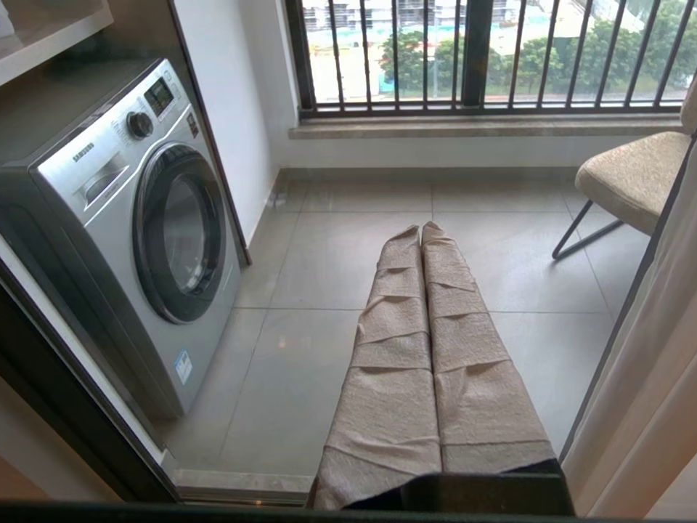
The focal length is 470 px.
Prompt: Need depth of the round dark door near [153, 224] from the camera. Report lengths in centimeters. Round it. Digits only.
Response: 113

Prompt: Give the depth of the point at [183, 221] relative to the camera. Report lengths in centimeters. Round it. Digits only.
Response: 130

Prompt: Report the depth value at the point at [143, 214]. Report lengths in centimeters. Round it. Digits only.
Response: 109

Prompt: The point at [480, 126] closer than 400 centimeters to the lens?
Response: yes

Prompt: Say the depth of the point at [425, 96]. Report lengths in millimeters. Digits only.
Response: 2091

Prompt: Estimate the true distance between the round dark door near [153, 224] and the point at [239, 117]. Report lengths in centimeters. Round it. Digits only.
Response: 81

